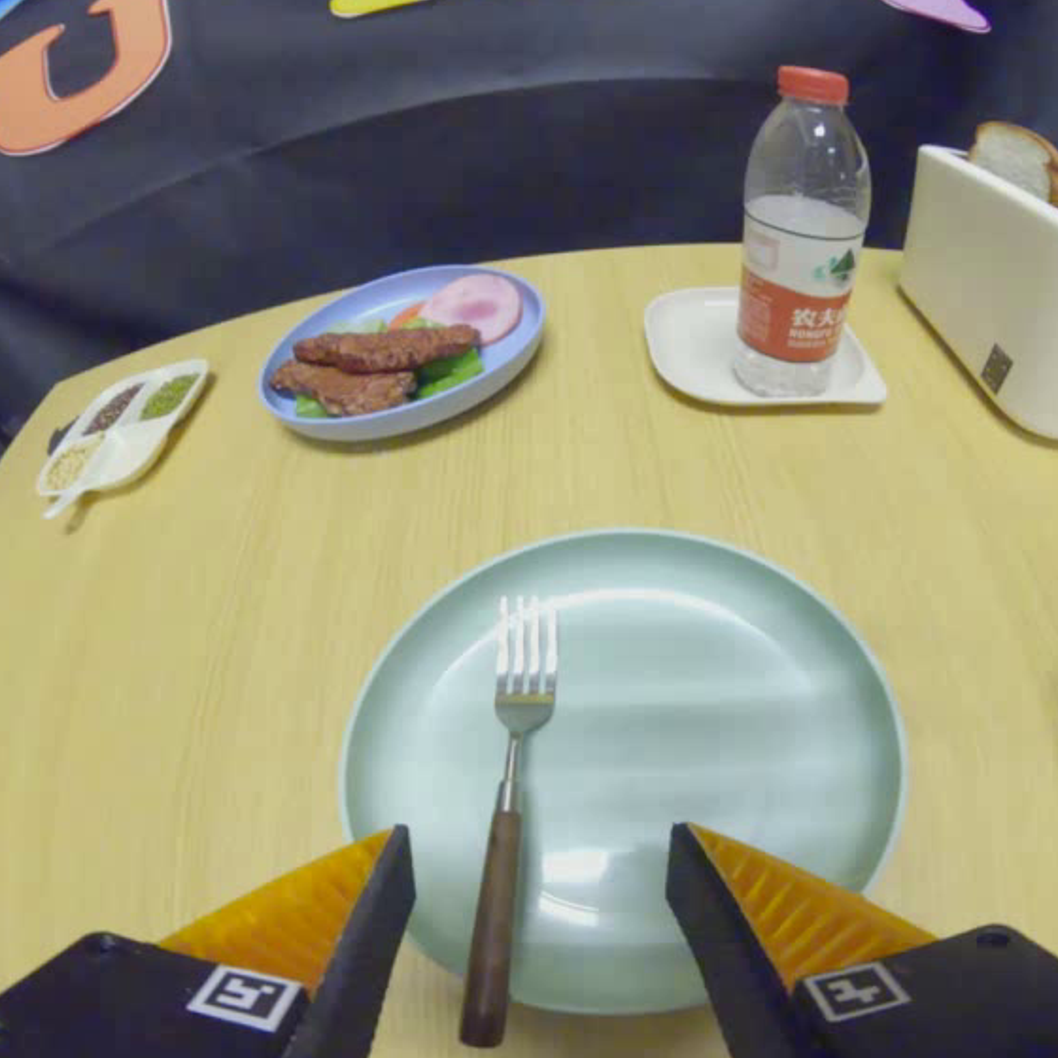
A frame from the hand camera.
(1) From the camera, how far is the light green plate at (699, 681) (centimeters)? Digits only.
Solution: 23.5
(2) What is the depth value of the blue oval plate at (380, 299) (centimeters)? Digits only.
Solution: 42.7
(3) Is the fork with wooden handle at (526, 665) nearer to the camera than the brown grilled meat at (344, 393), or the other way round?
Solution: fork with wooden handle
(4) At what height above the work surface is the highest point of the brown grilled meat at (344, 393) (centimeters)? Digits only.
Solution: 3.3
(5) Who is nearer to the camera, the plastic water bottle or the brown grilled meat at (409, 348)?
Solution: plastic water bottle
